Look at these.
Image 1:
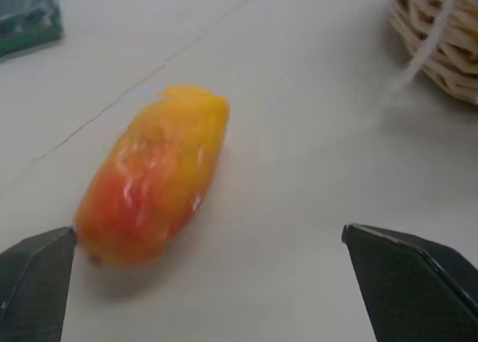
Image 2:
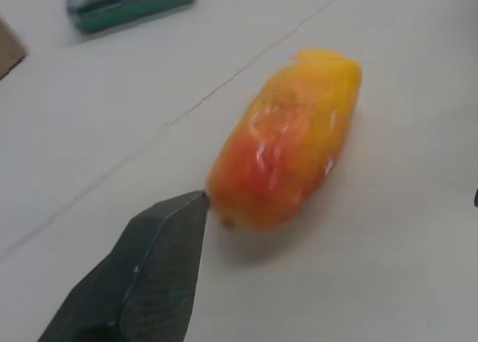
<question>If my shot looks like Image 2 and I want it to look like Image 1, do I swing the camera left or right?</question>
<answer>right</answer>
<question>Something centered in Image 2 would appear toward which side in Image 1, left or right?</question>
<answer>left</answer>
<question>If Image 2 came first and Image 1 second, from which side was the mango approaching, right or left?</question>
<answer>right</answer>
